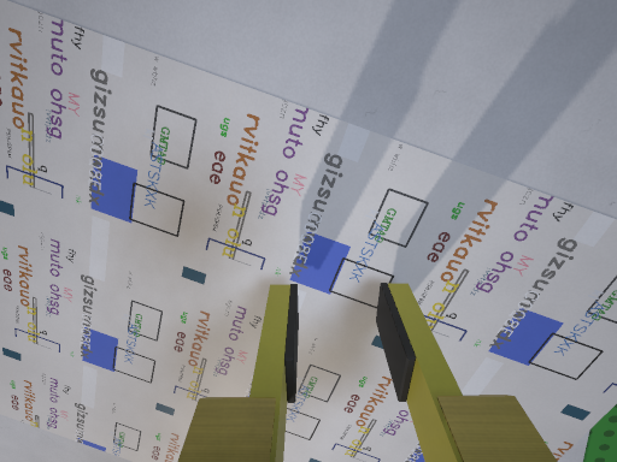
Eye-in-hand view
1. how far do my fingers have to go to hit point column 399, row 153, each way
1.9 cm to the right, 5.1 cm up, 1.3 cm forward
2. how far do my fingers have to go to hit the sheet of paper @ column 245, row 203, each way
3.4 cm to the left, 3.2 cm up, 1.7 cm forward
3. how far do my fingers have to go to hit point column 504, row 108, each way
4.8 cm to the right, 6.5 cm up, 1.1 cm forward
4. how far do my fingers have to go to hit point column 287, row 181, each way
1.8 cm to the left, 4.1 cm up, 1.6 cm forward
